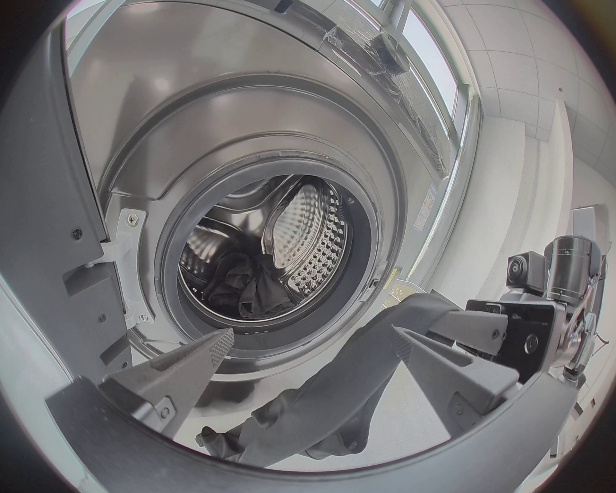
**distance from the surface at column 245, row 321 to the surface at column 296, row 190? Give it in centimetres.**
about 37.8 centimetres

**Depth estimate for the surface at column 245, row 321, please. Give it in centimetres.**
about 30.4 centimetres

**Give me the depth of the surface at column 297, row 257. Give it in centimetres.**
about 58.7 centimetres

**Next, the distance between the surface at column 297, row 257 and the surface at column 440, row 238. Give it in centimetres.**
about 196.2 centimetres

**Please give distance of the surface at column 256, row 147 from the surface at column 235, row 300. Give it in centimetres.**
about 33.4 centimetres

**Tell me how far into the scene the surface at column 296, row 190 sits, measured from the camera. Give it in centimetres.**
about 48.7 centimetres

